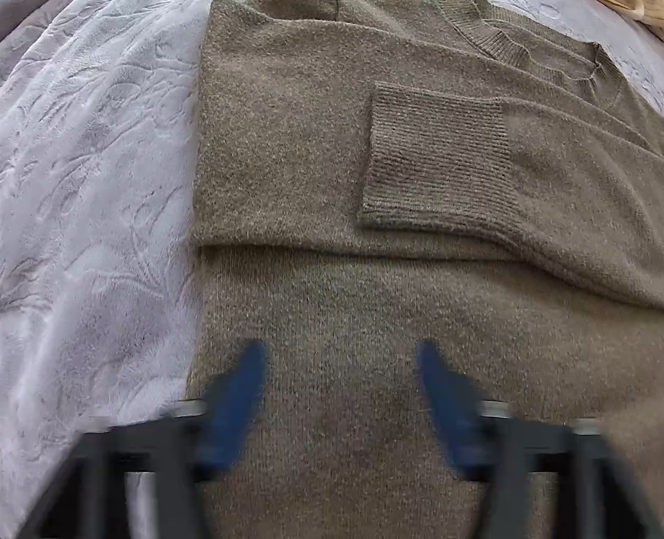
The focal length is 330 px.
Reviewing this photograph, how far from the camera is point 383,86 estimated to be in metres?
0.164

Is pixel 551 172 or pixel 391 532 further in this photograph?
pixel 551 172

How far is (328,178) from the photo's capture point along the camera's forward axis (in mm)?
157

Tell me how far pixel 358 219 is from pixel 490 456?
0.115 meters

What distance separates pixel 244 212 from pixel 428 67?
0.483 feet

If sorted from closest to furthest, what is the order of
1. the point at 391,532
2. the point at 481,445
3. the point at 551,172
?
the point at 481,445
the point at 391,532
the point at 551,172

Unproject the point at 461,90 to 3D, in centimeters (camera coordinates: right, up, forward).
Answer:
(8.1, 11.2, 17.0)

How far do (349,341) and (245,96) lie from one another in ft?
0.453

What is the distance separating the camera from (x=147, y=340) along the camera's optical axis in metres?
0.148

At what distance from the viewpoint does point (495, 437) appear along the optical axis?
2.60 inches

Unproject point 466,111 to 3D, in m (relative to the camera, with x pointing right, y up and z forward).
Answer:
(0.079, 0.093, 0.165)

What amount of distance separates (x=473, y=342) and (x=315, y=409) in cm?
8.2

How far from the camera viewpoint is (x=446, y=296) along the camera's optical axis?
5.78 inches

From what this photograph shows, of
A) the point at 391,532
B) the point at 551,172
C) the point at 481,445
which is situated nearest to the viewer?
the point at 481,445

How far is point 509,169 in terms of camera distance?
0.525 ft

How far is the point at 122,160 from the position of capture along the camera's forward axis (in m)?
0.156

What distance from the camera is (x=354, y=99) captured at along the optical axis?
6.53 inches

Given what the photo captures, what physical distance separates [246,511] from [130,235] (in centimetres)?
15.7

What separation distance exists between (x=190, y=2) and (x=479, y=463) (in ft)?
1.013

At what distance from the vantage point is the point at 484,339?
14.5cm

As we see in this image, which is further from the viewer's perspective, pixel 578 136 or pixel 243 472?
pixel 578 136

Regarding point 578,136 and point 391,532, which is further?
point 578,136

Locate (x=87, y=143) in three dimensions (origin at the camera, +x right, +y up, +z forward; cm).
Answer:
(-15.7, 7.8, 15.4)
